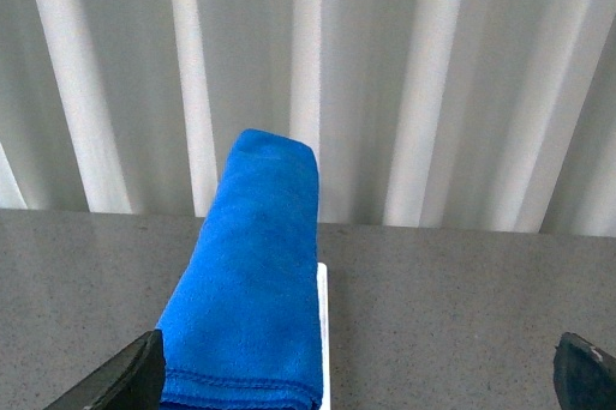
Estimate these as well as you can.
The distance separating the towel located at <238, 324> from the fingertips is 20 centimeters.
